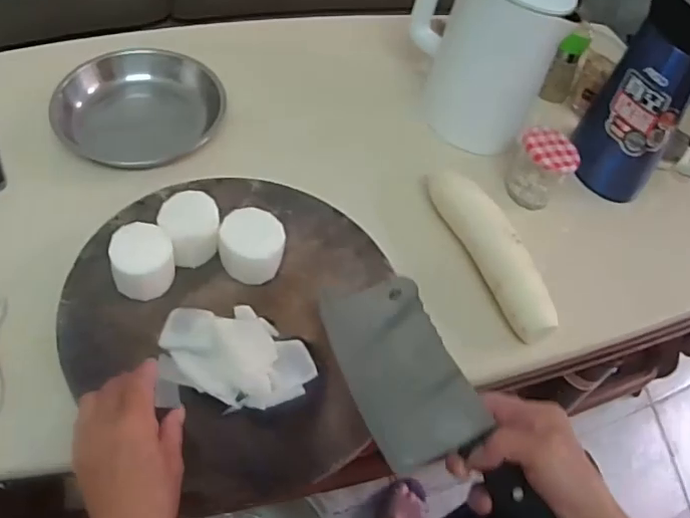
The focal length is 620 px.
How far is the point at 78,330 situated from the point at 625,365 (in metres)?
0.92

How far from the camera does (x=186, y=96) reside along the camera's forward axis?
0.69 meters

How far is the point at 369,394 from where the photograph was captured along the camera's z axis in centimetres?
44.8

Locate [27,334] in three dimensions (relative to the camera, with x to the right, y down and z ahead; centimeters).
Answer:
(-28.6, 7.0, 50.6)

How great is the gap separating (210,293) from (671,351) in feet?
3.10

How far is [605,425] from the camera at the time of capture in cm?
119.8

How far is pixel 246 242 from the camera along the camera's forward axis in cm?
52.4

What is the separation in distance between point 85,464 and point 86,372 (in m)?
0.10

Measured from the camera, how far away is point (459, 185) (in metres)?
0.68

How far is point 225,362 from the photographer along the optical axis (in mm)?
489

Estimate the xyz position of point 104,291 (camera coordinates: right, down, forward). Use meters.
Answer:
(-0.212, 0.028, 0.516)

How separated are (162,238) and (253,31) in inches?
18.85

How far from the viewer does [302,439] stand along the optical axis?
48.3cm

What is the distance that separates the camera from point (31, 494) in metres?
0.67

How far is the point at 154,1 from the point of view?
118.2cm

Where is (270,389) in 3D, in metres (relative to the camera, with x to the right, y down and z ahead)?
(-0.059, 0.105, 0.489)

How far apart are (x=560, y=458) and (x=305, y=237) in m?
0.34
